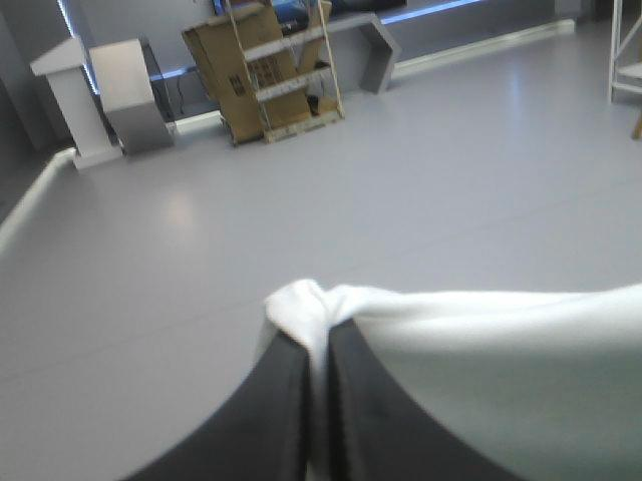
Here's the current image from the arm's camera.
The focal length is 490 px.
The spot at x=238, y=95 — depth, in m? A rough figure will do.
3.95m.
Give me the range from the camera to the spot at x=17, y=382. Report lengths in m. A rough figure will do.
1.99m.
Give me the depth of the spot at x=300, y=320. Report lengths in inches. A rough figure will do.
4in.
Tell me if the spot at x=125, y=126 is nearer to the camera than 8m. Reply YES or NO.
YES.
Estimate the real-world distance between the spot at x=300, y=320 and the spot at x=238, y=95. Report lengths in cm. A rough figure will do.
402cm.
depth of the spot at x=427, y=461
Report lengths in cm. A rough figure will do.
6cm.
